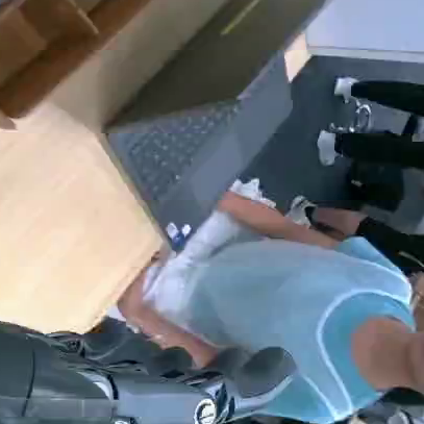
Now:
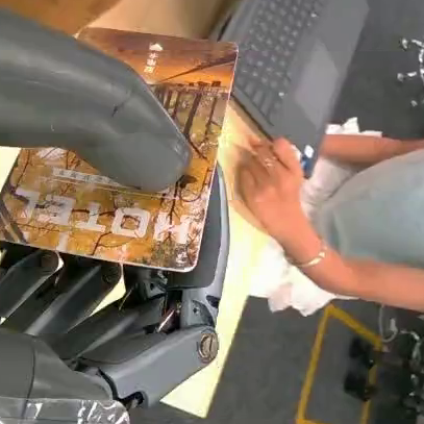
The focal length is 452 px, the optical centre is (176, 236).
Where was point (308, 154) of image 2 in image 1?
[185, 231]
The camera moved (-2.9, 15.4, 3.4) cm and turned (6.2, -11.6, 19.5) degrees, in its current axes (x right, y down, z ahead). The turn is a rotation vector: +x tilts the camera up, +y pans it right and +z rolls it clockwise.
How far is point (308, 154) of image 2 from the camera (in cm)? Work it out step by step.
Same point in image 1: (185, 231)
Lens distortion: small
Corrected for the turn = (185, 231) rotated by (-6.2, 11.6, -19.5) degrees = (283, 261)
Shift in y = 261 - 154 = 107 px
Pixels from centre = 261 - 236 = 25 px
Depth = (focal length * move down - pixels from centre * move ahead) / shift = (452 * 15.4 - 25 * 3.4) / 107 = (6960.8 - 85) / 107 = 6875.8 / 107 = 64.3 cm
